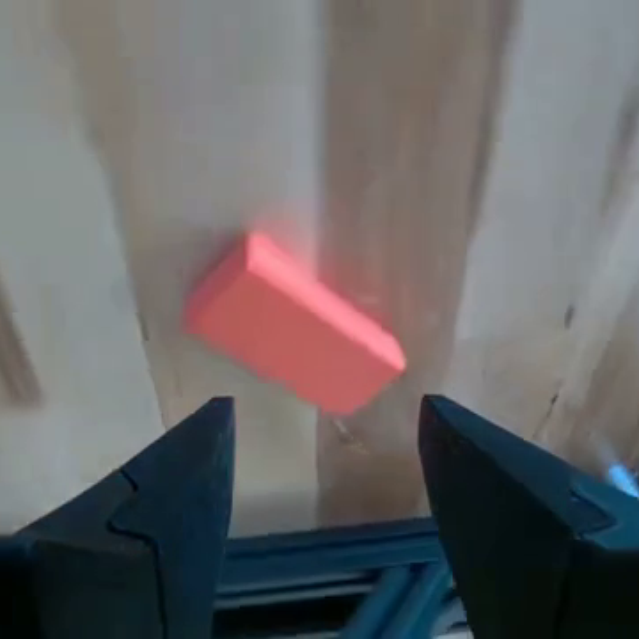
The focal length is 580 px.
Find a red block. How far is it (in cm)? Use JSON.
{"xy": [265, 313], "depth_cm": 15.6}
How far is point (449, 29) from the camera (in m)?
0.126
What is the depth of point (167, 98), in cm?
12.9
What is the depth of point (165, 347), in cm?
17.5
